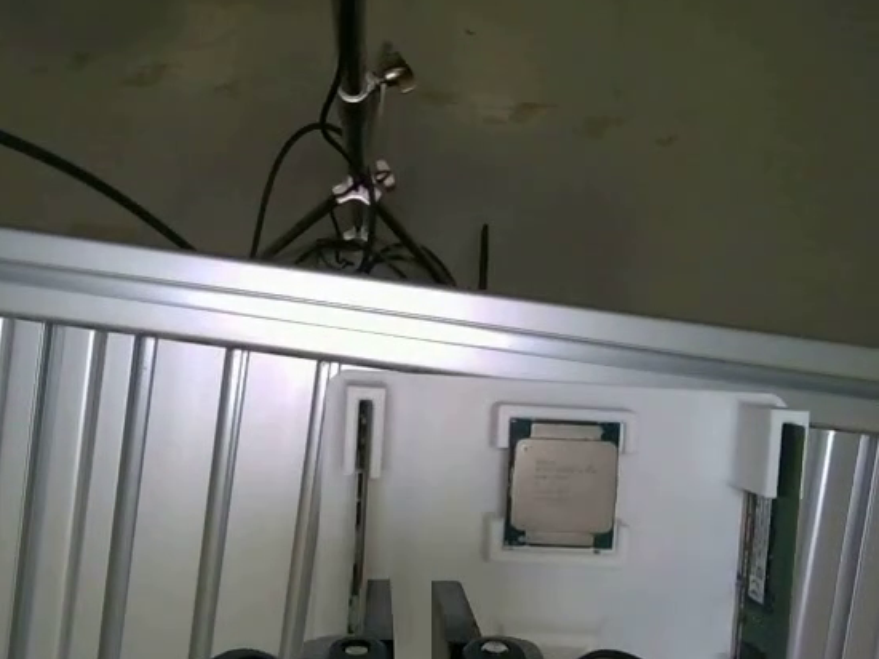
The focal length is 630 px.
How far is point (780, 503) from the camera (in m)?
0.24
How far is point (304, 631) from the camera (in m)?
0.27
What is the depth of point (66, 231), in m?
1.10
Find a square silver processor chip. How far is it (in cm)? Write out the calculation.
Position in the image: (564, 479)
Edge pixels: (510, 490), (616, 494)
Apparent size = sqrt((616 - 510)^2 + (494 - 490)^2) = 106 px
Physical size: about 4.2 cm
Depth = focal length * physical size / apparent size = 630 * 4.2 / 106 = 25.0 cm
